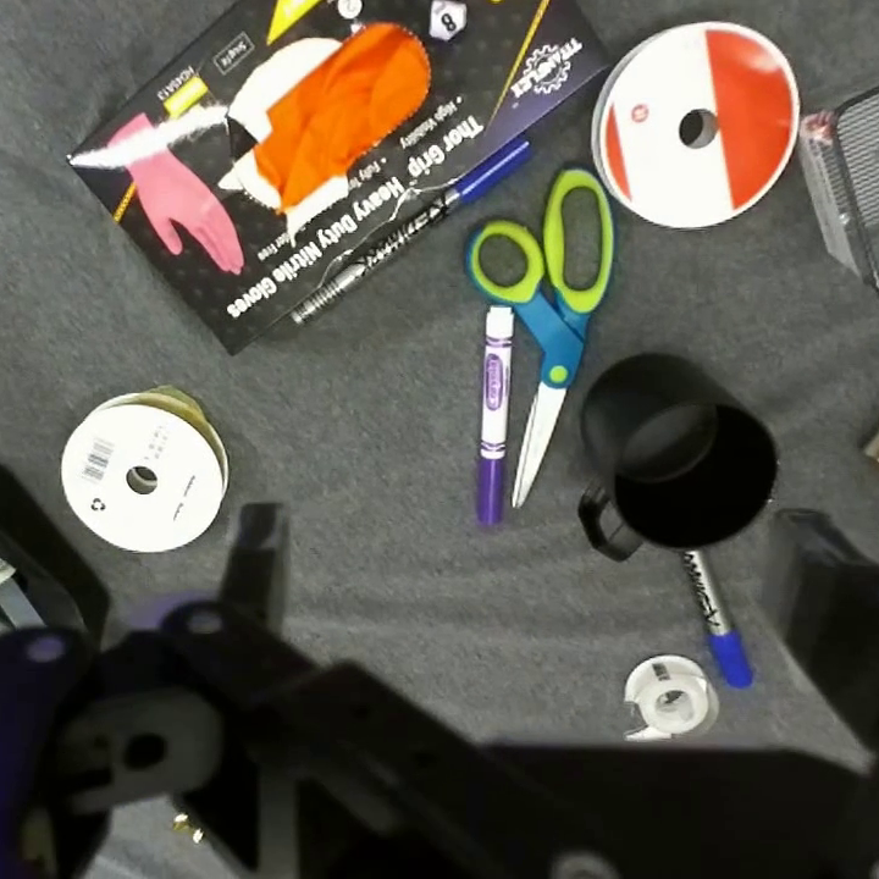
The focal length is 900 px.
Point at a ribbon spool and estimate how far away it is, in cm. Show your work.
Position in the image: (143, 462)
Opposite edges: (101, 404), (189, 541)
Size in the image = √((189 - 101)² + (541 - 404)²) = 163 px
True size ≈ 10.2 cm
Distance = focal length × true size / size in the image = 900 × 10.2 / 163 = 56.3 cm
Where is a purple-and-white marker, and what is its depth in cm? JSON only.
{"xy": [501, 315], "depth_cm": 51.4}
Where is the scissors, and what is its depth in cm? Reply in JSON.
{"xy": [556, 319], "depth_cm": 51.3}
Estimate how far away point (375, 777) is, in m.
0.08
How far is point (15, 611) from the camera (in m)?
0.56
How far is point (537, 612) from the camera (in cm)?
60.7
